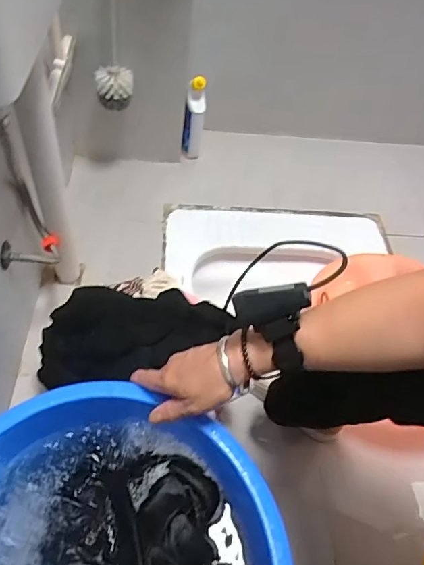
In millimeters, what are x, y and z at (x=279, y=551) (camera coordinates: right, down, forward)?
(60, 241, 432)

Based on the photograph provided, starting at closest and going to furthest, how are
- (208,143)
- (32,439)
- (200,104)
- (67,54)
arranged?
(32,439) < (67,54) < (200,104) < (208,143)

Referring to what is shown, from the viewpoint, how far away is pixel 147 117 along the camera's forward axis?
3.817ft

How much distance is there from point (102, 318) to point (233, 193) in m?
0.75

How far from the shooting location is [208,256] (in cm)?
105.5

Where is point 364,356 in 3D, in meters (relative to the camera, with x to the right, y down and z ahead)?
(0.137, 0.066, 0.419)

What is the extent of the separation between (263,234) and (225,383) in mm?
744

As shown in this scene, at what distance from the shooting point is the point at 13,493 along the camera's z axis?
1.598ft

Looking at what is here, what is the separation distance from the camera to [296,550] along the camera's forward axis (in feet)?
2.46

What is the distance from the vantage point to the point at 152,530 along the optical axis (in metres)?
0.47

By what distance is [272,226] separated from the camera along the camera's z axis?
1132 mm

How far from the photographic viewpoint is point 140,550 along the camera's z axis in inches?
17.92

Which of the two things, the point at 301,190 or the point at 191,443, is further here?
the point at 301,190

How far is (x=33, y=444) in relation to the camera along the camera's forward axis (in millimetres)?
516

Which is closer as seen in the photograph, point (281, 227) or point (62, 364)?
point (62, 364)

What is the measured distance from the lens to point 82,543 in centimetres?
47.2

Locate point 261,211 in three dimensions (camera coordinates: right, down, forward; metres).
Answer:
(0.123, -0.178, 1.110)

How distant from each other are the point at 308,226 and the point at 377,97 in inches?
13.98

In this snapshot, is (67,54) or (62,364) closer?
(62,364)

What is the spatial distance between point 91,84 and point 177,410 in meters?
0.86

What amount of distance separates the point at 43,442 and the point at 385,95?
1.05m

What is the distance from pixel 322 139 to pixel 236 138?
25.9 cm

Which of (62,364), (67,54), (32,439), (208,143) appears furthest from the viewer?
(208,143)
